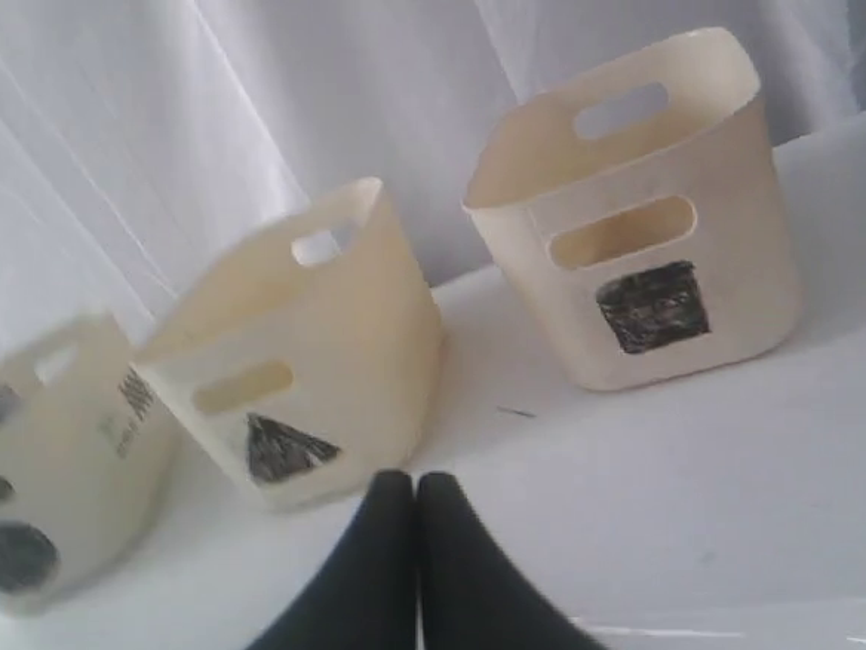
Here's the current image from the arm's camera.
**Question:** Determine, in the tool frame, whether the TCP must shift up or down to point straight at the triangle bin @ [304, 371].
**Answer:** down

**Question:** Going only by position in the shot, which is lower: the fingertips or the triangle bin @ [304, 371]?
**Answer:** the fingertips

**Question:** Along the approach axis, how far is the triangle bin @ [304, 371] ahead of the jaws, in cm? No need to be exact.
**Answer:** 37

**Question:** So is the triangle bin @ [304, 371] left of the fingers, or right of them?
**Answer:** left

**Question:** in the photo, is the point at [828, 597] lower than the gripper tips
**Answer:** yes

